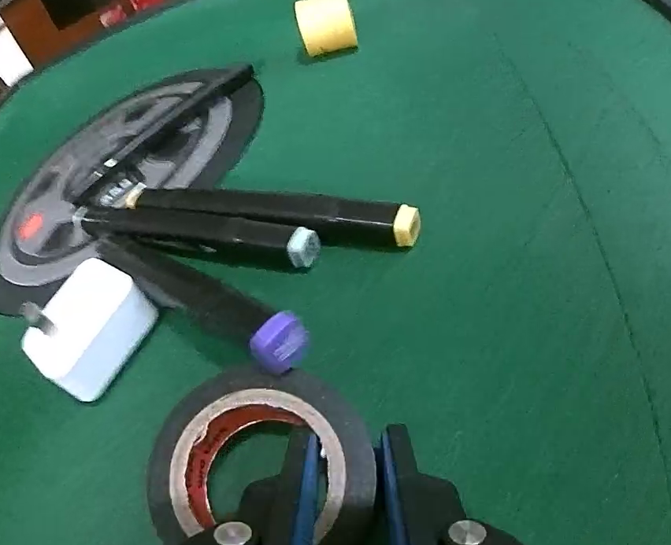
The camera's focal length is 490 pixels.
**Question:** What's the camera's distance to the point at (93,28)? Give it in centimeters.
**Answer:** 201.2cm.

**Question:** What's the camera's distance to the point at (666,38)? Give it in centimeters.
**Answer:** 22.7cm.

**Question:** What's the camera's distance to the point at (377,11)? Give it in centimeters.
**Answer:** 33.9cm.

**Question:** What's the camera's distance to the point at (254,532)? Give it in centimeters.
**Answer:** 7.5cm.

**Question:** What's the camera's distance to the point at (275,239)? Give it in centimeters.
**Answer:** 17.7cm.

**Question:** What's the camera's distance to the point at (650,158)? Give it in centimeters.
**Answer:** 17.0cm.

